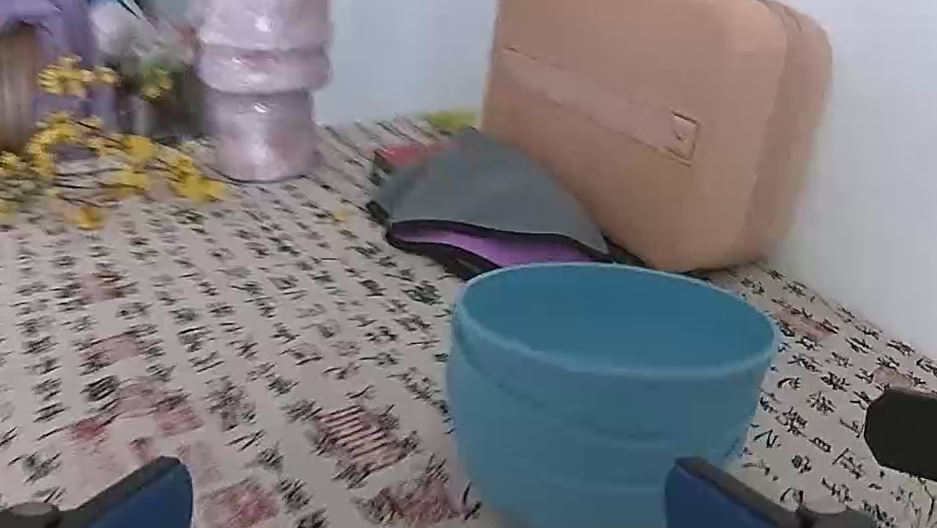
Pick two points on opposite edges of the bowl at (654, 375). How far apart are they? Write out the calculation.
Actual size ≈ 12.8 cm
Opposite edges: (453, 315), (763, 377)
Size in the image = sqrt((763 - 453)^2 + (377 - 315)^2) = 316 px
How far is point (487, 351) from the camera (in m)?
0.289
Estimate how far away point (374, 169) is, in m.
0.746
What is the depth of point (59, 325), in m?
0.476
